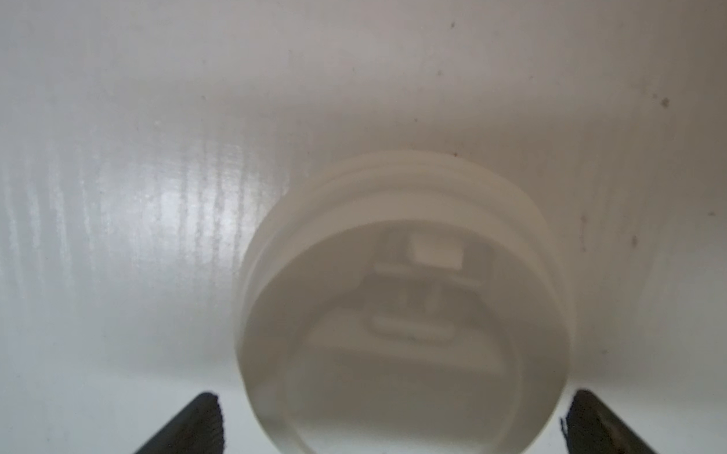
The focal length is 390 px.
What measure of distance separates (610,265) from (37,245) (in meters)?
0.152

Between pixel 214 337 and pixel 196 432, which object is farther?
pixel 214 337

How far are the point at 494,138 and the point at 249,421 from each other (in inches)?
4.19

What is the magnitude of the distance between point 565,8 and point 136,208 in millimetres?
113

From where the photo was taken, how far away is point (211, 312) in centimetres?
11.4

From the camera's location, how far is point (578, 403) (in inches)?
3.67

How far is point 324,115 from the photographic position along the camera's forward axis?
0.092m

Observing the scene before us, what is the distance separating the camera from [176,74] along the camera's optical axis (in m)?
0.090

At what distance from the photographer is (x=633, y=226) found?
0.100m

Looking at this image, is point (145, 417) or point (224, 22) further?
point (145, 417)

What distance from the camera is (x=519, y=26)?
0.084 meters

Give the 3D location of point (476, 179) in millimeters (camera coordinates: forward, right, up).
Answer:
(94, 28, 11)

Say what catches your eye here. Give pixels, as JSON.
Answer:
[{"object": "lid", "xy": [402, 334]}]

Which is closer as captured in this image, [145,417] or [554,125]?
[554,125]

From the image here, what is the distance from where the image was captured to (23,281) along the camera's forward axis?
0.111 meters

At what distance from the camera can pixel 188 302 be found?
113 mm

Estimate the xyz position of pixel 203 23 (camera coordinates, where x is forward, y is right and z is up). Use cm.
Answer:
(8.6, -3.5, 4.3)
